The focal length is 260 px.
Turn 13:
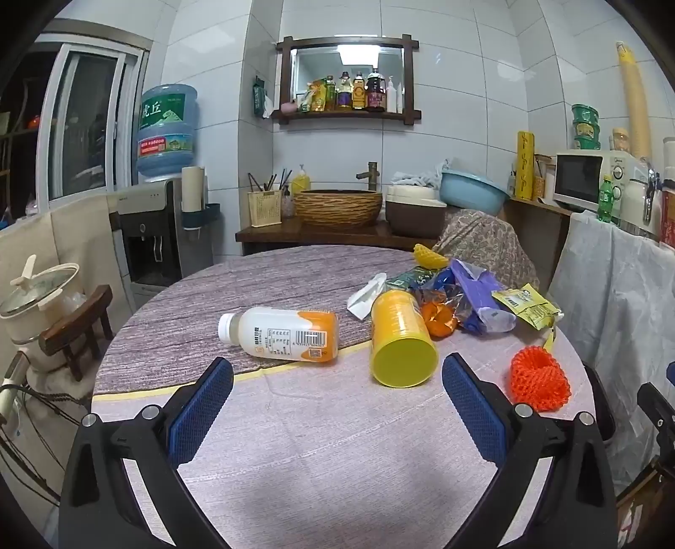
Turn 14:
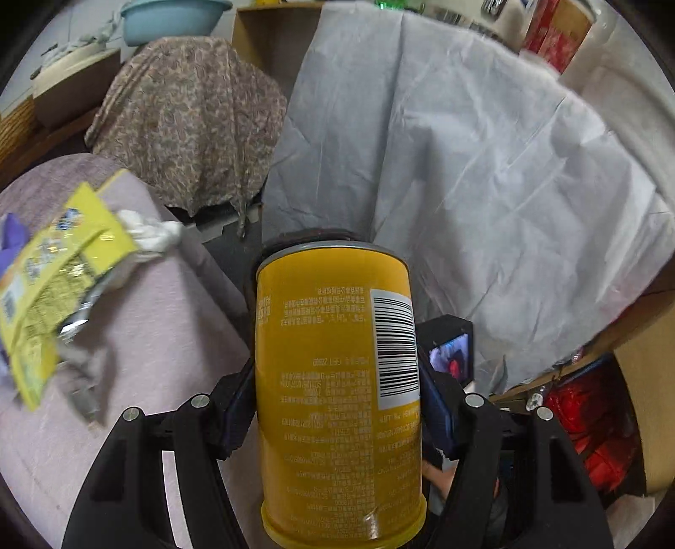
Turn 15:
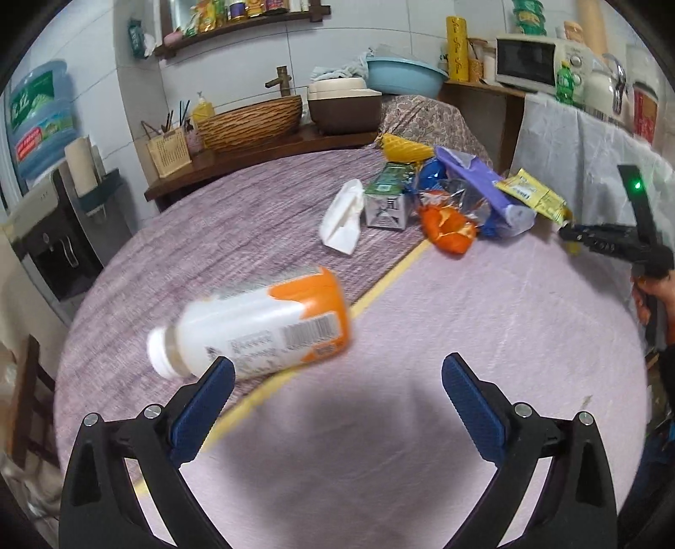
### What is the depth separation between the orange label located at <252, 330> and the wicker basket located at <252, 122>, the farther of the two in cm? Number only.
52.8

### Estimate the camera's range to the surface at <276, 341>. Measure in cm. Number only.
14.4

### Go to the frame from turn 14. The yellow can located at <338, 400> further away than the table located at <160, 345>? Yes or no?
No

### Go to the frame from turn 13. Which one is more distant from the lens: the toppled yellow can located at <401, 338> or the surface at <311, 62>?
surface at <311, 62>

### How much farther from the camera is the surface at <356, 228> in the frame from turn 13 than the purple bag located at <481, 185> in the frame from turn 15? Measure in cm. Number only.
78.0

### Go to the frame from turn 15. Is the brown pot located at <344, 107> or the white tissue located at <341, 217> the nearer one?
white tissue

